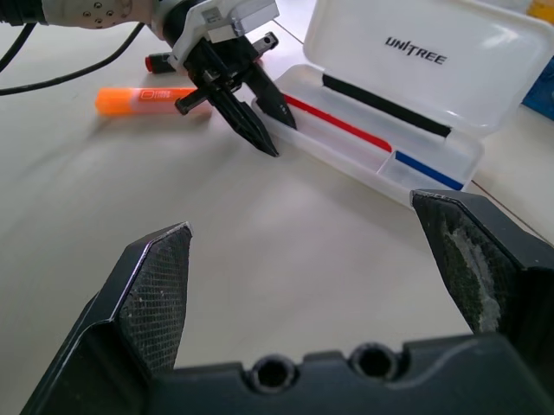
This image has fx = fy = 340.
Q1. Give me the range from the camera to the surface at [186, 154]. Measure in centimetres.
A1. 29.0

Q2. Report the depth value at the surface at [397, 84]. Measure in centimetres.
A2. 30.9

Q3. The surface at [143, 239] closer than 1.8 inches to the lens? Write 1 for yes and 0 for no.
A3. 0

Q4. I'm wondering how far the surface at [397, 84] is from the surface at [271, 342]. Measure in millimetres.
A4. 248

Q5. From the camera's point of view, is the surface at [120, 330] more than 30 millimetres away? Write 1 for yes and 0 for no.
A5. 1

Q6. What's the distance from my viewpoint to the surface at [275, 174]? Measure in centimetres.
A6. 28.1

